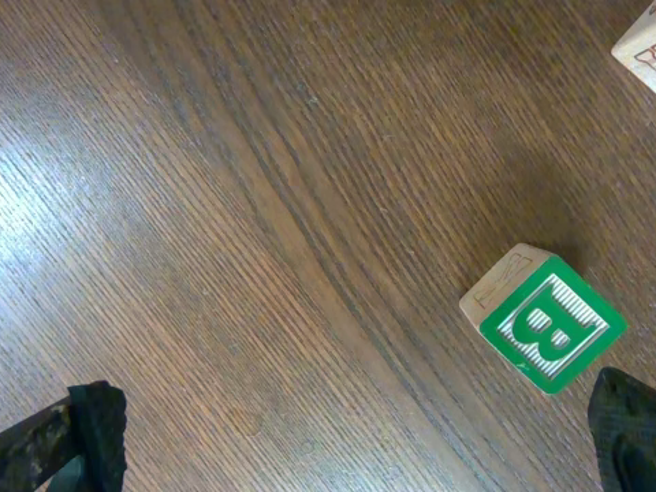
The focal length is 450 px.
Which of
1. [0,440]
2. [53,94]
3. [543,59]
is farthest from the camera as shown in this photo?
[53,94]

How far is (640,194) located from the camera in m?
0.141

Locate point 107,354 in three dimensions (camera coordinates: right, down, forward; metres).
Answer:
(-0.083, 0.041, 0.170)

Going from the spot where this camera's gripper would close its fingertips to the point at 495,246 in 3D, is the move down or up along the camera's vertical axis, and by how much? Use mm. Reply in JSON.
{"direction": "up", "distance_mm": 34}

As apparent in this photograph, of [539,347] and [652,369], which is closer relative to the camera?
[539,347]

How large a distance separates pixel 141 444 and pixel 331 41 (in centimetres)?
16.4

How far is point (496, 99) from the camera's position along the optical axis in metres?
0.143

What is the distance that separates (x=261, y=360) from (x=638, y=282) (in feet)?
0.437

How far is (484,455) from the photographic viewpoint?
157 millimetres

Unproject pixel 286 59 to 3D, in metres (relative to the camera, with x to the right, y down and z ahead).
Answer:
(-0.014, -0.063, 0.150)

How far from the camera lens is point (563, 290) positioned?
0.118 metres

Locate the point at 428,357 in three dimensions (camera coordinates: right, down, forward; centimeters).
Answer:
(3.6, 3.9, 15.6)

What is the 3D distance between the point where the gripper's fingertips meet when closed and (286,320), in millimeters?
68

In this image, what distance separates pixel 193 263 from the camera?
0.162 m

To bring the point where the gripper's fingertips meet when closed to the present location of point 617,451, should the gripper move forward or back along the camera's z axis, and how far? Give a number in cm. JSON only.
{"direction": "back", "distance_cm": 2.1}

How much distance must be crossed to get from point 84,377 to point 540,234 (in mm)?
176

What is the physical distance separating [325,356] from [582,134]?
115 mm

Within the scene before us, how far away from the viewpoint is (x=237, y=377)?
6.49 inches

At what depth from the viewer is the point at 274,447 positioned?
0.166 m

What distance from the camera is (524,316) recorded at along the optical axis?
120 mm

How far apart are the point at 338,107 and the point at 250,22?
41 millimetres

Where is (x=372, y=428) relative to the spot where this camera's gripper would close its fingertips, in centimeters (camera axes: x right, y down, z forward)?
(1.4, 3.3, 6.6)

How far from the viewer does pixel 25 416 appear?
0.582ft

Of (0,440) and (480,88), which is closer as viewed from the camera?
(0,440)

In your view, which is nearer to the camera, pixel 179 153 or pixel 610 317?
pixel 610 317

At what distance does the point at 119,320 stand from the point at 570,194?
16.6 cm

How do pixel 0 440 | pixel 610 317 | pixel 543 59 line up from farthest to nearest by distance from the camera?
1. pixel 543 59
2. pixel 610 317
3. pixel 0 440
